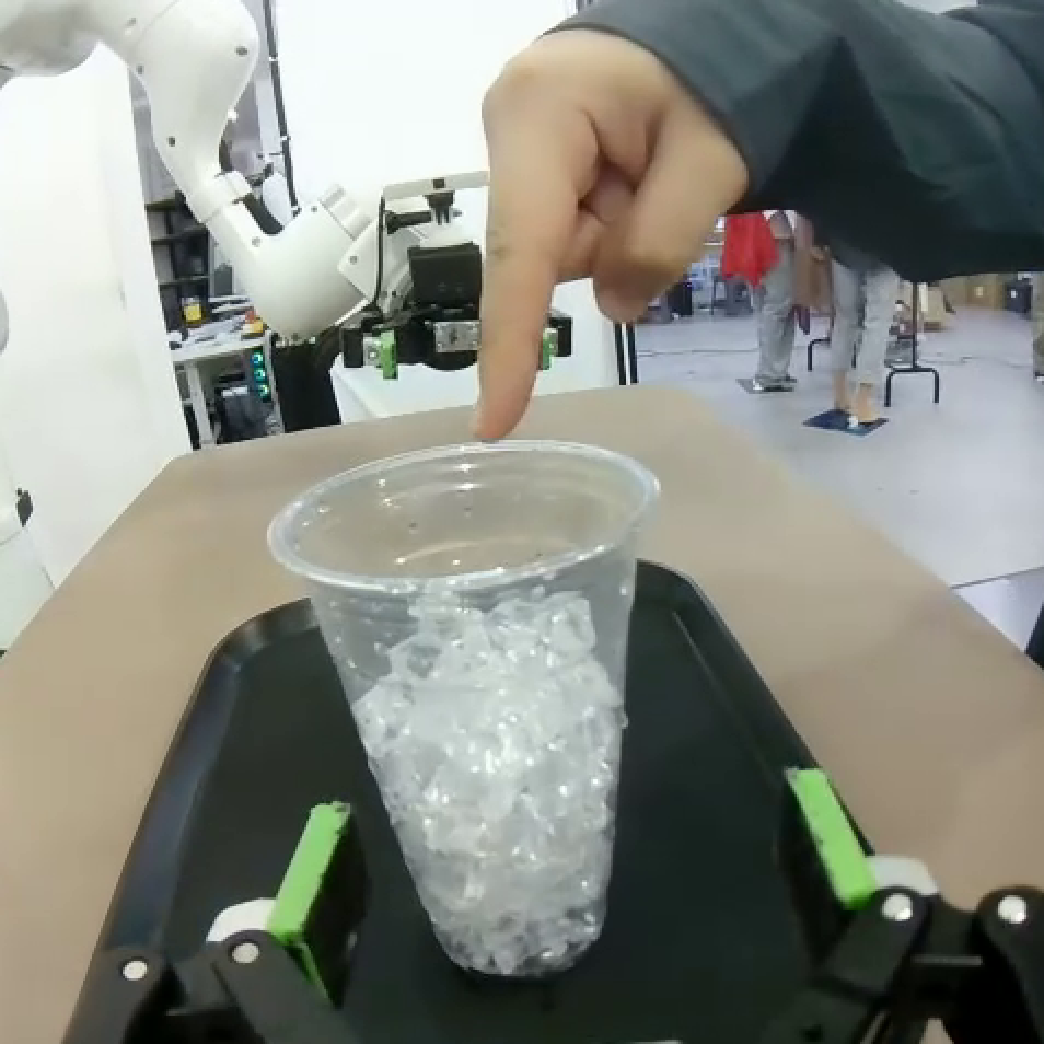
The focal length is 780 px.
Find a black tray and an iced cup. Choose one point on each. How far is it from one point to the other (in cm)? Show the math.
Black tray: pixel (694, 961), depth ≈ 21.8 cm
Iced cup: pixel (443, 683), depth ≈ 16.2 cm
Gap in the image plane ≈ 12.5 cm
Depth gap = 21.8 − 16.2 = 5.6 cm
Distance = √(gap in the image plane² + depth gap²) = √(12.5² + 5.6²) = 13.7 cm
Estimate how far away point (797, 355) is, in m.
4.695
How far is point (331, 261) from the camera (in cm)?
59.5
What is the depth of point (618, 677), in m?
0.186
